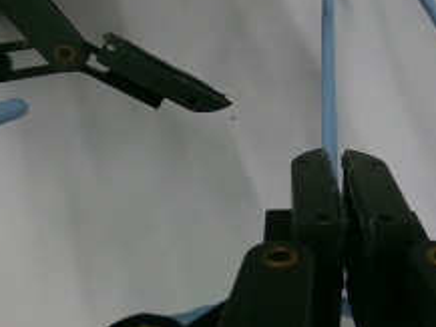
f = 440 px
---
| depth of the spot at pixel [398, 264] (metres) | 0.070 |
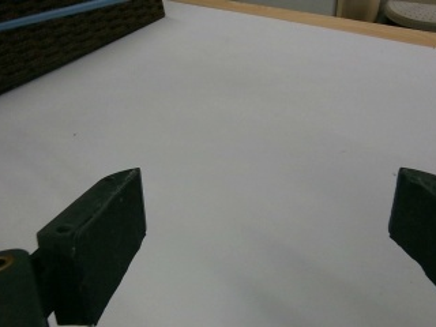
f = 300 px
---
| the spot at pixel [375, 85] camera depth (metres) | 0.296 |
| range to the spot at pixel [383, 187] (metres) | 0.207 |
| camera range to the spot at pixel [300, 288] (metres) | 0.169 |
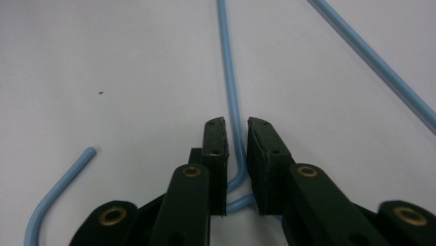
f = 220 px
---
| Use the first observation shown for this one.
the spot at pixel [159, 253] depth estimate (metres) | 0.186 |
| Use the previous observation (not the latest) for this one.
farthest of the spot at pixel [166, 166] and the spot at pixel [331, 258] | spot at pixel [166, 166] |
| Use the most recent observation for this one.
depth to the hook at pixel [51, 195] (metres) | 0.104 |
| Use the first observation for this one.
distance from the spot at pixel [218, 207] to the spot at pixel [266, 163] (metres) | 0.027 |
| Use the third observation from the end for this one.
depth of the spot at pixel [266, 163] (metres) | 0.183 |
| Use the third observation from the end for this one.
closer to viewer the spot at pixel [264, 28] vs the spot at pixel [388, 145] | spot at pixel [388, 145] |
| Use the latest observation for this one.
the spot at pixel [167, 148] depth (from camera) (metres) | 0.112 |
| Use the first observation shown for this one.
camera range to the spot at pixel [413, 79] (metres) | 0.171 |
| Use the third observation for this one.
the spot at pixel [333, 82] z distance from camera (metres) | 0.122 |
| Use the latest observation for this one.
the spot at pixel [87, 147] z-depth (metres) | 0.113 |
